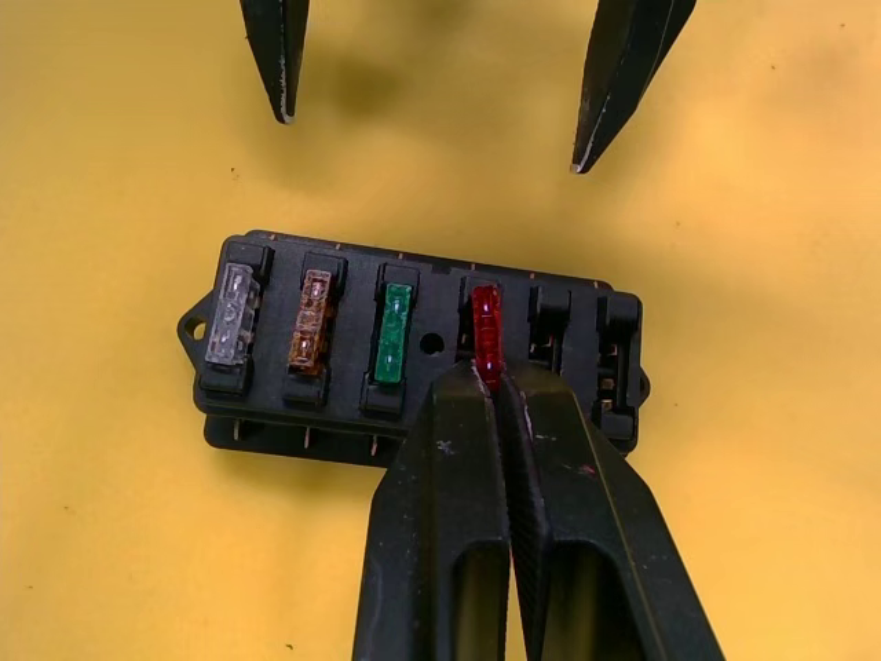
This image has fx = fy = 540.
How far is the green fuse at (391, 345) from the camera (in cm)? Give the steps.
Real size ≈ 2.0 cm
Endpoints: (386, 383), (400, 285)
Size in pixels = √((400 − 386)² + (383 − 285)²) = 99 px
Distance from the camera = focal length × real size / size in pixels = 540 × 2.0 / 99 = 10.9 cm
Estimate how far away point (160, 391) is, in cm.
12.7
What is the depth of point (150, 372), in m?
0.128
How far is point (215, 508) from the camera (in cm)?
12.3
